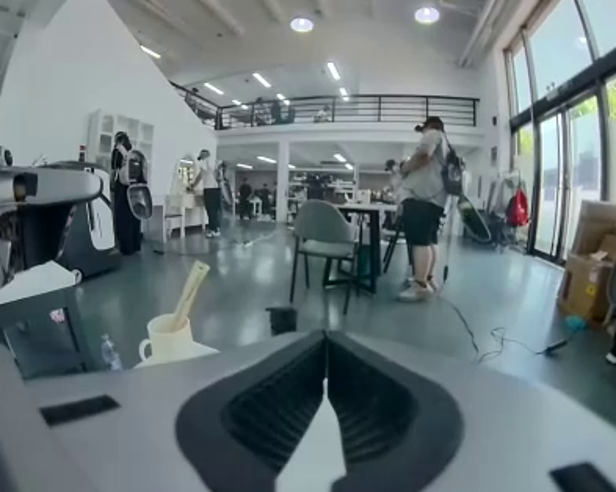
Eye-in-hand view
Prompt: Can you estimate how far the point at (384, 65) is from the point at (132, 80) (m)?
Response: Around 5.95 m

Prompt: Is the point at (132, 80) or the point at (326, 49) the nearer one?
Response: The point at (132, 80)

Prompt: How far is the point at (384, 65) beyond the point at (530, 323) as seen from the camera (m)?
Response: Around 3.79 m

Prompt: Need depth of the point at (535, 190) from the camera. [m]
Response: Around 2.88 m

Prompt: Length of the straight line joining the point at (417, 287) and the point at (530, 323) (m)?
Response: Around 0.96 m

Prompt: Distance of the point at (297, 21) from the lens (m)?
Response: Around 3.95 m

